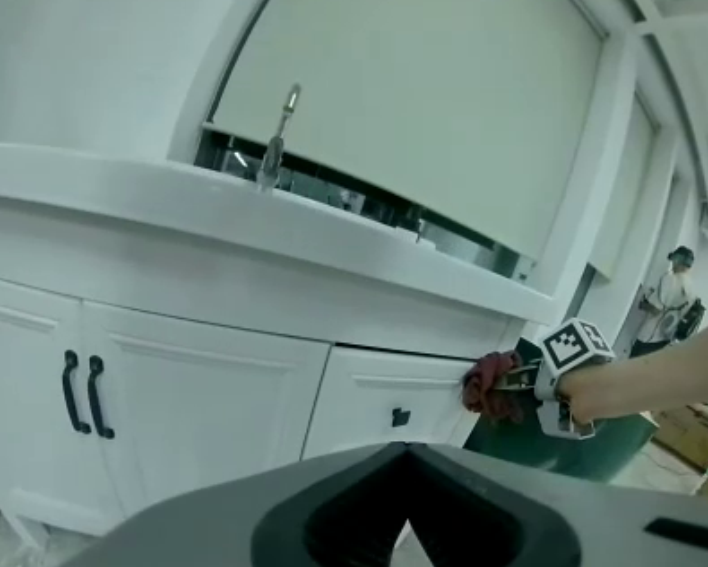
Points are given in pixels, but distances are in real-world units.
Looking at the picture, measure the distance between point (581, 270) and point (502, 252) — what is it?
432mm

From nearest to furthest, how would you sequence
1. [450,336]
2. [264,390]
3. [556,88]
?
1. [264,390]
2. [450,336]
3. [556,88]

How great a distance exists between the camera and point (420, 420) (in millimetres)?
416

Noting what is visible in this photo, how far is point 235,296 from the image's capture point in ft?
0.902

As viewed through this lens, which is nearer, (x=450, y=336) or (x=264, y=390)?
(x=264, y=390)

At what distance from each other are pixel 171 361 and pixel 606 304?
2330 millimetres

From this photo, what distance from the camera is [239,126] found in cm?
75.4

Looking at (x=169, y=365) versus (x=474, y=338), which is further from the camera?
(x=474, y=338)

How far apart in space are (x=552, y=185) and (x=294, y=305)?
1375 millimetres

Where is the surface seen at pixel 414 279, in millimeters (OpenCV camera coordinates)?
(65, -5, 286)

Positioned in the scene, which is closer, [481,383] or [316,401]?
[316,401]

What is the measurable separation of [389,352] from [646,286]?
2.487 m

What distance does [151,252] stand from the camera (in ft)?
0.780

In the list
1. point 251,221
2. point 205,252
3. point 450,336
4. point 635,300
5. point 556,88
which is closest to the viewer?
point 251,221

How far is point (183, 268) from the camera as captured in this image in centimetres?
25.2

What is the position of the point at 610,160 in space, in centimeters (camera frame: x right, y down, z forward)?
(125.8, -67.6, 96.5)

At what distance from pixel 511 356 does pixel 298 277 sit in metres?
0.366

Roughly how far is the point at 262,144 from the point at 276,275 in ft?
2.241

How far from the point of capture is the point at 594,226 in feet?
3.415

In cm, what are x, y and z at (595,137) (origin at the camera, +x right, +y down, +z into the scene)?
(118.1, -79.4, 97.8)

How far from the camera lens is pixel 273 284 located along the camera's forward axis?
282 millimetres

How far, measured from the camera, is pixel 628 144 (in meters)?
1.187

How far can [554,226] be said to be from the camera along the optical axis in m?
1.130
